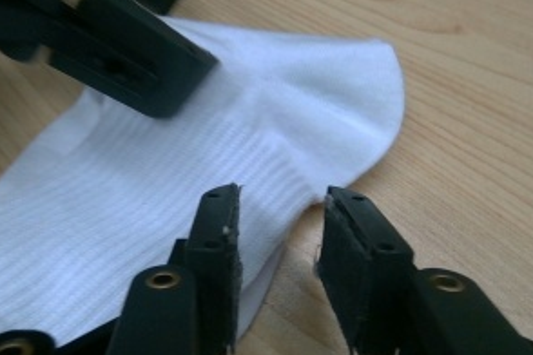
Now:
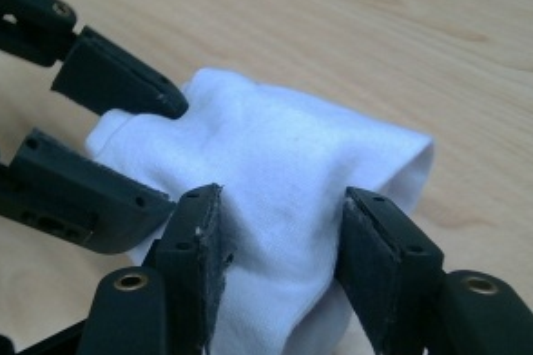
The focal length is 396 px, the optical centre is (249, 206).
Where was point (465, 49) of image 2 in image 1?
[369, 10]
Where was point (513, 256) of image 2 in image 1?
hidden
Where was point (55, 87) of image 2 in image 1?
moved
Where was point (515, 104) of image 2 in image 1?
[414, 69]
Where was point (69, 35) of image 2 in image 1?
moved
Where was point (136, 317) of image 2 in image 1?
on the gripper
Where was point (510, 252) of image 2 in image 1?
hidden
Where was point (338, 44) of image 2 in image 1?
[233, 9]
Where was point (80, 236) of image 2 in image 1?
on the gripper
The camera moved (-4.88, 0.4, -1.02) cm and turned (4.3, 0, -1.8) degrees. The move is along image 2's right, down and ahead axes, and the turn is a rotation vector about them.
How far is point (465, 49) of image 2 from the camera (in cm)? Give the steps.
In image 1: (369, 10)
Lens distortion: small
With the camera's turn undone = (369, 10) rotated by (-4.3, 0, 1.8) degrees = (371, 49)
Disparity in x = 371 - 465 = -94 px
Pixels from centre = 371 - 249 = 122 px
Depth = (focal length × move right - pixels from centre × move ahead) / disparity = (396 × (-4.88) - 122 × (-1.02)) / (-94) = (-1932.48 - (-124.44)) / (-94) = -1808.04 / (-94) = 19.2 cm
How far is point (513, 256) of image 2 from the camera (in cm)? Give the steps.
In image 1: hidden, so can't triangulate
Depth ≈ 13.4 cm
